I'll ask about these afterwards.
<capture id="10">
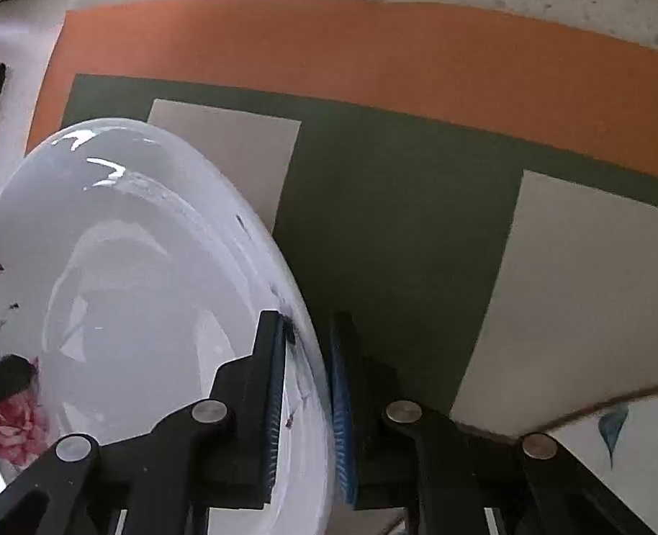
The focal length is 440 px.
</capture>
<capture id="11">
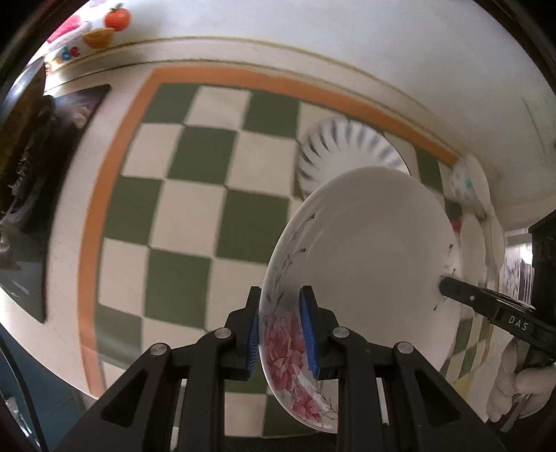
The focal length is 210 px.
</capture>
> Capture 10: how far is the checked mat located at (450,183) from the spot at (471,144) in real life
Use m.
approx. 0.014m
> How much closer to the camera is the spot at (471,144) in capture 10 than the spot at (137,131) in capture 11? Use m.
0.101m
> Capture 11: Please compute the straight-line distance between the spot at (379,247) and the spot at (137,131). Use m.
approx. 0.332m
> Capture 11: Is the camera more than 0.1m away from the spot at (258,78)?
yes
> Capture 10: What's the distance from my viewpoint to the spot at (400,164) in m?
approx. 0.134m
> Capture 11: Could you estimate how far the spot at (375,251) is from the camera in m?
approx. 0.147m
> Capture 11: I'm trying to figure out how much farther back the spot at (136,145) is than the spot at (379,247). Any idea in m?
approx. 0.076m
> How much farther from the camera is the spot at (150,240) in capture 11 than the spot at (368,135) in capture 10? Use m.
0.079m
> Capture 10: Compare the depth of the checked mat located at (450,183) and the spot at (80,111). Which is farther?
the spot at (80,111)
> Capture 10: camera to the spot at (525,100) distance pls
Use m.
approx. 0.118m
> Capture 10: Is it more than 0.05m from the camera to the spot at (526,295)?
yes
